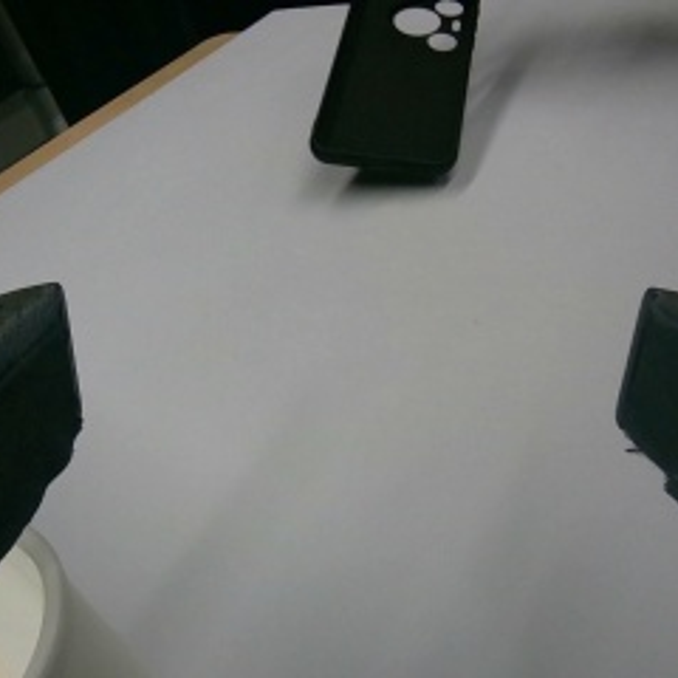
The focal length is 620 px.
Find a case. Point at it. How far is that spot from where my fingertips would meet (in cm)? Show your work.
Where the fingertips would meet: pixel (334, 312), depth ≈ 10.8 cm
Case: pixel (402, 74), depth ≈ 34.3 cm
Forward = object depth − fingertip depth = 34.3 − 10.8 = 23.5 cm
Right of the fingertips ≈ 4.8 cm
Down from the fingertips ≈ -14.4 cm
Total distance = √(forward² + right² + down²) = √(23.5² + 4.8² + (-14.4)²) = 28.0 cm
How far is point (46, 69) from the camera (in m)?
2.137
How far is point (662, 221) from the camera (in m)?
0.264
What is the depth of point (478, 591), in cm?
16.9
